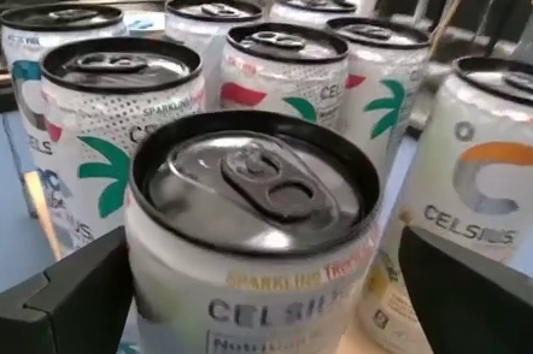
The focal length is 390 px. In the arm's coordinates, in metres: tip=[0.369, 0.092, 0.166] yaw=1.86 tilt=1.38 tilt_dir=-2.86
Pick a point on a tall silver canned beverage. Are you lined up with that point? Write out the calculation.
Tall silver canned beverage: pixel (253, 195)
Where the gripper would land if lowered vertically: (277, 244)
Gap right in the image ≈ -0.008 m
Gap up in the image ≈ -0.014 m, ignoring height (the point only appears above the landing spot because of the viewpoint)
Image right, in the arm's axes = (cos(yaw), sin(yaw)) = (cos(1.86), sin(1.86)) = (-0.285, 0.958)
Image up, in the arm's axes = (-sin(yaw), cos(yaw)) = (-0.958, -0.285)
Move = gap right * image right + gap up * image up = -0.008 * (-0.285, 0.958) + (-0.014) * (-0.958, -0.285) = (0.016, -0.004) m
New position = tip + move = (0.369, 0.092) + (0.016, -0.004) = (0.385, 0.088) m
Length of the move = sqrt(0.016^2 + (-0.004)^2) = 0.016 m
Lined up (within 0.02 m)? 0.016 < 0.02, so yes
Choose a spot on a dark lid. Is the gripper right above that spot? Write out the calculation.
Dark lid: pixel (111, 65)
Where the gripper would land if lowered vertically: (277, 244)
Gap right in the image ≈ -0.056 m
Gap up in the image ≈ 0.050 m
Image right, in the arm's axes = (cos(yaw), sin(yaw)) = (cos(1.86), sin(1.86)) = (-0.285, 0.958)
Image up, in the arm's axes = (-sin(yaw), cos(yaw)) = (-0.958, -0.285)
Move = gap right * image right + gap up * image up = -0.056 * (-0.285, 0.958) + 0.050 * (-0.958, -0.285) = (-0.032, -0.068) m
New position = tip + move = (0.369, 0.092) + (-0.032, -0.068) = (0.337, 0.024) m
Length of the move = sqrt((-0.032)^2 + (-0.068)^2) = 0.075 m
Lined up (within 0.02 m)? 0.075 >= 0.02, so no
